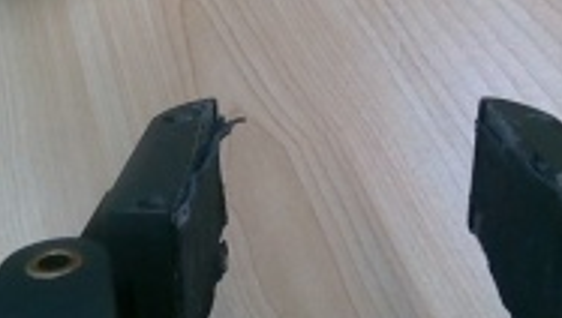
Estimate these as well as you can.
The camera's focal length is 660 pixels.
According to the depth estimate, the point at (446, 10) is 8.4 inches from the camera.
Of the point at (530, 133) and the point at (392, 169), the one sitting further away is the point at (392, 169).
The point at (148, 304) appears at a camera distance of 3.0 inches.
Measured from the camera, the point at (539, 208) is 3.2 inches away.
